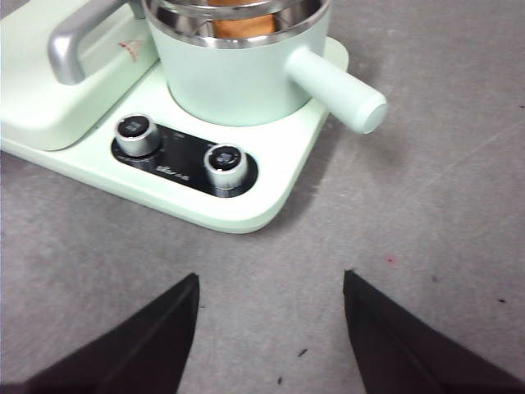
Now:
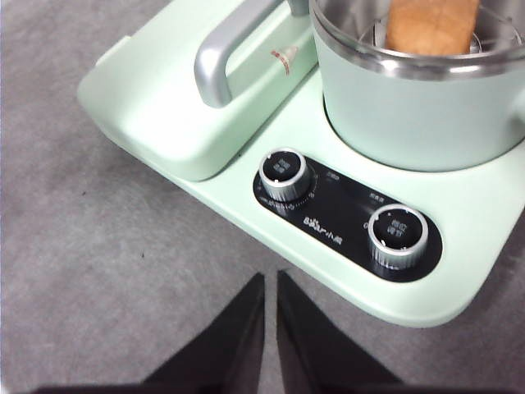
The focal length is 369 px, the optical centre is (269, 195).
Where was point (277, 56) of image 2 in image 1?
[124, 46]
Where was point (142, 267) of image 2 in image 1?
[4, 243]
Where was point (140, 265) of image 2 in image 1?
[2, 242]
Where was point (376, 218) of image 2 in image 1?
[210, 153]
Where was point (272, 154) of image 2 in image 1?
[125, 119]
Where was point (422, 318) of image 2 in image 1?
[248, 217]
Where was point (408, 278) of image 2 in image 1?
[237, 193]
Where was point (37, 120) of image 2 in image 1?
out of view
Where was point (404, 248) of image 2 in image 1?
[230, 169]
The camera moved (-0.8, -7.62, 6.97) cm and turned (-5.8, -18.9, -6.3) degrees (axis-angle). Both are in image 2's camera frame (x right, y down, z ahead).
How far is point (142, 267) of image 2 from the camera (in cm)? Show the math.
Same point in image 1: (4, 243)
Lens distortion: small
Without the rotation = (4, 243) rotated by (5.8, 18.9, 6.3) degrees = (157, 182)
Disparity in y = 182 - 267 = -85 px
Pixels from centre = 182 - 195 = -13 px
Depth = (focal length × move down - pixels from centre × move ahead) / disparity = (369 × (-7.62) - (-13) × 6.97) / (-85) = (-2811.78 - (-90.61)) / (-85) = -2721.17 / (-85) = 32.0 cm
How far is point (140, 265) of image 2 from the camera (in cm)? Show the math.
Same point in image 1: (2, 242)
Lens distortion: small
Without the rotation = (2, 242) rotated by (5.8, 18.9, 6.3) degrees = (156, 181)
Disparity in y = 181 - 265 = -84 px
Pixels from centre = 181 - 195 = -14 px
Depth = (focal length × move down - pixels from centre × move ahead) / disparity = (369 × (-7.62) - (-14) × 6.97) / (-84) = (-2811.78 - (-97.58)) / (-84) = -2714.2 / (-84) = 32.3 cm
